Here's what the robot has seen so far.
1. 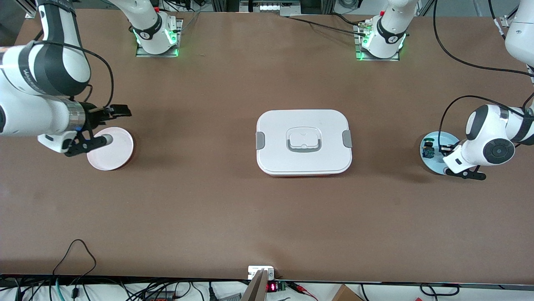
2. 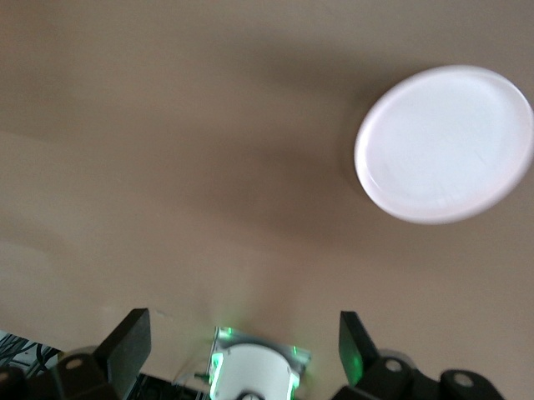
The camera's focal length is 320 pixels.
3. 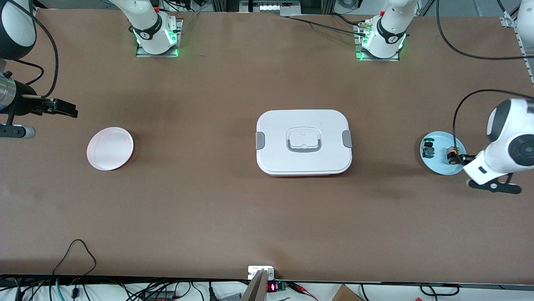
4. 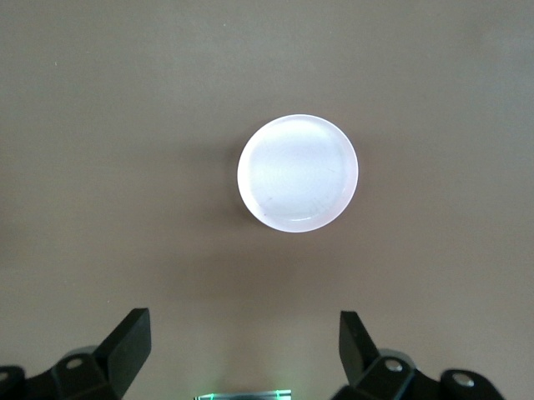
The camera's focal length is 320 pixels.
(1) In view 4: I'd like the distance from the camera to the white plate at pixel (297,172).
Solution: about 51.0 cm
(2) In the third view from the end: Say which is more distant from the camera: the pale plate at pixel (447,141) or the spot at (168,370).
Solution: the spot at (168,370)
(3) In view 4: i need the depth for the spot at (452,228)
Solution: about 55.5 cm
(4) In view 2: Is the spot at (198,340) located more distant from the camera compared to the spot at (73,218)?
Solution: yes
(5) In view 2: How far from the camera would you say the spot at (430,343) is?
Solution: about 55.2 cm
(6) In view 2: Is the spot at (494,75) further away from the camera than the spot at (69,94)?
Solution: no
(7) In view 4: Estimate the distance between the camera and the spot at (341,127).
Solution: about 49.4 cm
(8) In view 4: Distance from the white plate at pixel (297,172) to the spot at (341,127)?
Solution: about 9.4 cm
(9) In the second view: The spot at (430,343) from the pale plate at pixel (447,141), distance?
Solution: about 36.8 cm
